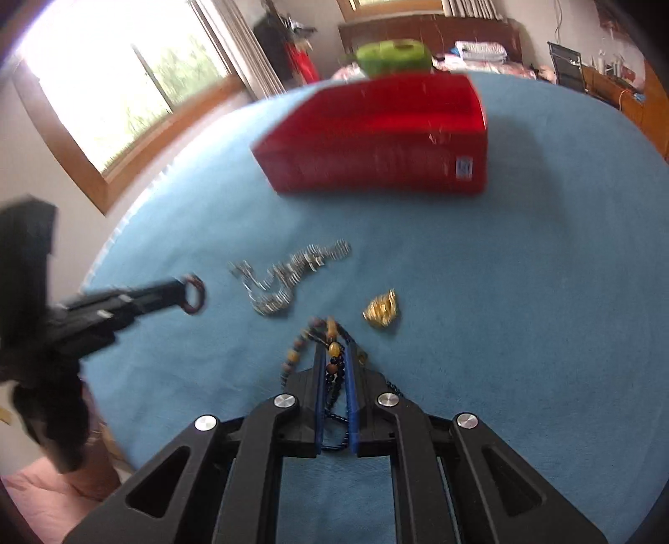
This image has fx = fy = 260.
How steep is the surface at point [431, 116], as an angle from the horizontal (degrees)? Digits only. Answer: 3
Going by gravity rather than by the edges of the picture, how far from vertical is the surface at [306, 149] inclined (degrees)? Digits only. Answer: 2
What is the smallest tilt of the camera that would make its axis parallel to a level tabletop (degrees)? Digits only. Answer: 51
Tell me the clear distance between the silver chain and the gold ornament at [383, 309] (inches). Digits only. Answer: 2.0
